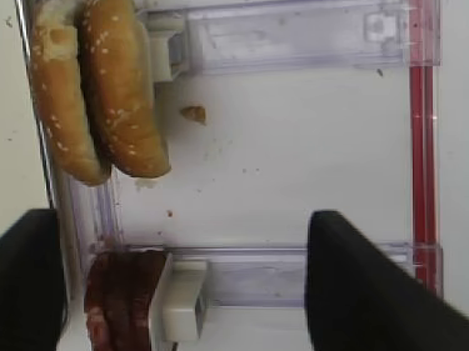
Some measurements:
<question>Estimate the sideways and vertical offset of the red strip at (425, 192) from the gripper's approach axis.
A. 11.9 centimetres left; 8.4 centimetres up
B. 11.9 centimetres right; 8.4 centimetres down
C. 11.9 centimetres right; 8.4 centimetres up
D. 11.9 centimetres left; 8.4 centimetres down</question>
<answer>B. 11.9 centimetres right; 8.4 centimetres down</answer>
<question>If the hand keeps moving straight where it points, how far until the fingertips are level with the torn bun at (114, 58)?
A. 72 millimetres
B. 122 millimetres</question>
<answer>B. 122 millimetres</answer>
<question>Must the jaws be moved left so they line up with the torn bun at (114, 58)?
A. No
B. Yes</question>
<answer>B. Yes</answer>
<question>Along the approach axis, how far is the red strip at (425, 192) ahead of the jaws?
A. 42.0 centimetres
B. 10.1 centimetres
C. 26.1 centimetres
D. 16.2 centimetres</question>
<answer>D. 16.2 centimetres</answer>
